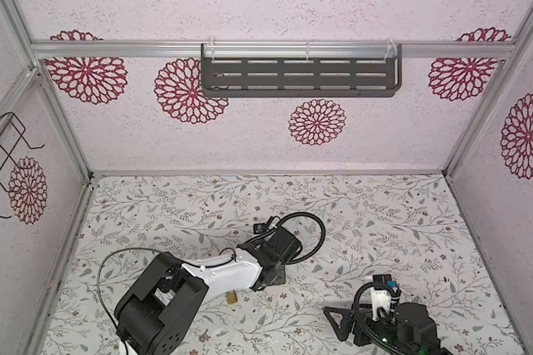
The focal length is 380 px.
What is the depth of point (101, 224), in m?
1.112
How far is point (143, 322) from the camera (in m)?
0.527
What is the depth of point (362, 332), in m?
0.760
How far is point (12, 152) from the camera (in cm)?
83.3
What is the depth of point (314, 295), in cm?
96.4
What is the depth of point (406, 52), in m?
0.928
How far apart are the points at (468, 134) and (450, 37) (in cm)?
31.9
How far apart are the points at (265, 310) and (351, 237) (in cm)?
32.9
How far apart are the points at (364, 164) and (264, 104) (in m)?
0.407
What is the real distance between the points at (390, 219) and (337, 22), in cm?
55.5
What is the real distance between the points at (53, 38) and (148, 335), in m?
0.799
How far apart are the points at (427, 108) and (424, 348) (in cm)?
72.8
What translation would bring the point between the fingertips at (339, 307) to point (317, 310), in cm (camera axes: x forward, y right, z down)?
7.9, -3.6, 2.8
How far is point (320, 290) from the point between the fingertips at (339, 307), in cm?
11.3
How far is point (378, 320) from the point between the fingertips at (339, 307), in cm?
12.3
